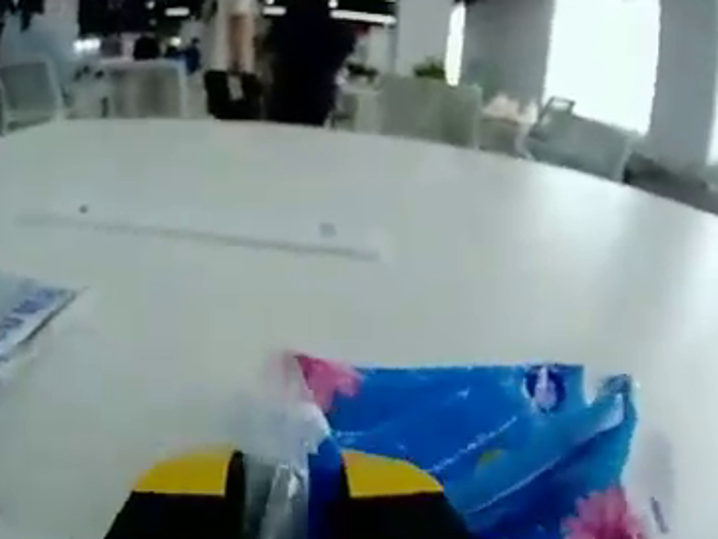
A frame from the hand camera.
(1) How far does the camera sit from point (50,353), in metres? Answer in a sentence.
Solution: Point (50,353) has a depth from the camera of 0.139 m.
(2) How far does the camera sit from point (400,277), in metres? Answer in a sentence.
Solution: Point (400,277) has a depth from the camera of 0.251 m.
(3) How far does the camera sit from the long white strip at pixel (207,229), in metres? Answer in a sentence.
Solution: The long white strip at pixel (207,229) has a depth from the camera of 0.275 m.
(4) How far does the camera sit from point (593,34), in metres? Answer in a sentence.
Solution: Point (593,34) has a depth from the camera of 2.798 m.
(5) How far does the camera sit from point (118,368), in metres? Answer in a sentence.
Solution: Point (118,368) has a depth from the camera of 0.142 m.
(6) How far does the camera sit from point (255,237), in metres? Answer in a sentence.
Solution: Point (255,237) has a depth from the camera of 0.275 m.
